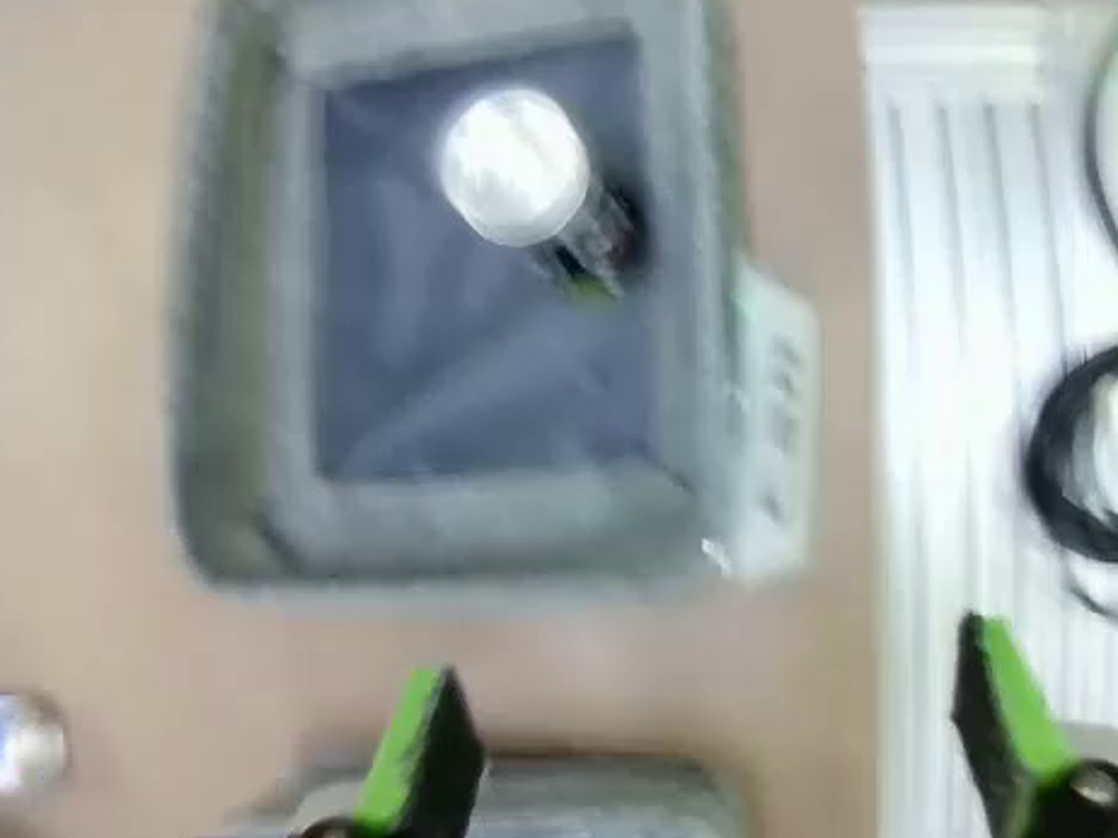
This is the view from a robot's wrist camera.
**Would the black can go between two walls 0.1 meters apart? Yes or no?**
Yes.

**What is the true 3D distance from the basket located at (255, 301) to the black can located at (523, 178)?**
0.186 meters.

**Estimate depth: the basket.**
0.378 meters.

